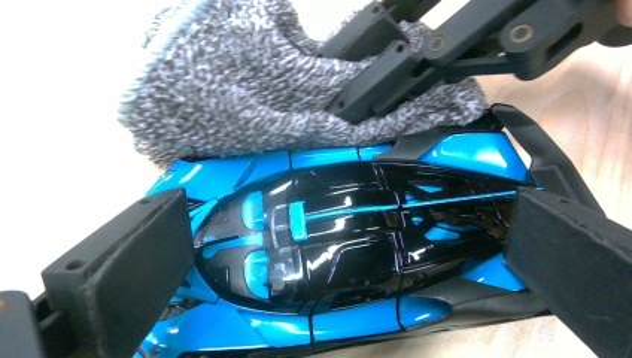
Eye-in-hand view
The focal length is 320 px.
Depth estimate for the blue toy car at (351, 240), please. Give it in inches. 3.4in
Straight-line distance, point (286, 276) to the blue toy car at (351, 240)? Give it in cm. 2.0cm
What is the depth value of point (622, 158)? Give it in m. 0.145m
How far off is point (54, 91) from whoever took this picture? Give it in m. 0.156m
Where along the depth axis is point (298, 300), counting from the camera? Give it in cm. 8.6cm
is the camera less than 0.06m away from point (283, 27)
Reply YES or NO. NO
